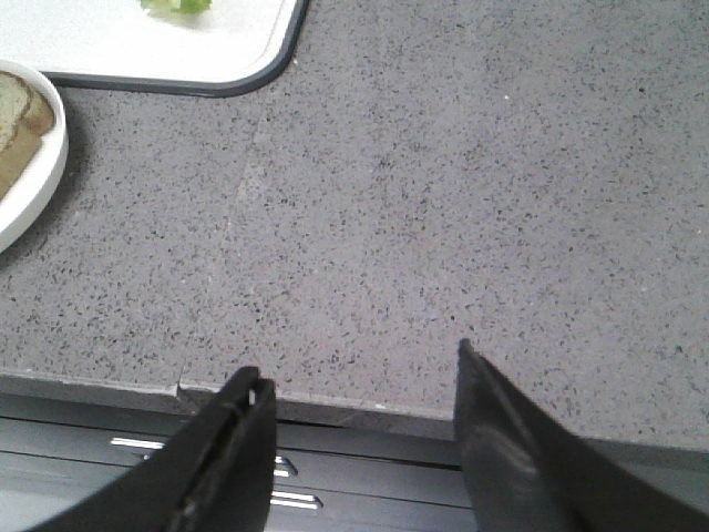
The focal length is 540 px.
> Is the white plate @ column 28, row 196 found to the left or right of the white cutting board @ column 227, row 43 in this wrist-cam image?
left
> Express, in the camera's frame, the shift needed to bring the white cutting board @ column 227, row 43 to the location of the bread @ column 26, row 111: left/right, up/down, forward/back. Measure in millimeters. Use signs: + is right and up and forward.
[-111, -60, -49]
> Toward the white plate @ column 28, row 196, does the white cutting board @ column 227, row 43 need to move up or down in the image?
down
